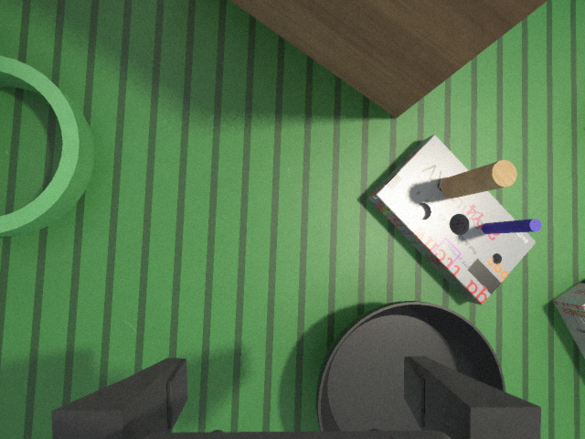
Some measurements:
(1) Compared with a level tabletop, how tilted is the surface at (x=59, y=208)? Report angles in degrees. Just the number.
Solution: 90
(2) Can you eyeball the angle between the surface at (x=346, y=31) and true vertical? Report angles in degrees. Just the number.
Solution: 0
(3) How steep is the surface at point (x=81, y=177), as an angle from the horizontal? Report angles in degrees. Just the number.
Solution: 90
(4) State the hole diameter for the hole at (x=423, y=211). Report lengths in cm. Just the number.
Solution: 1
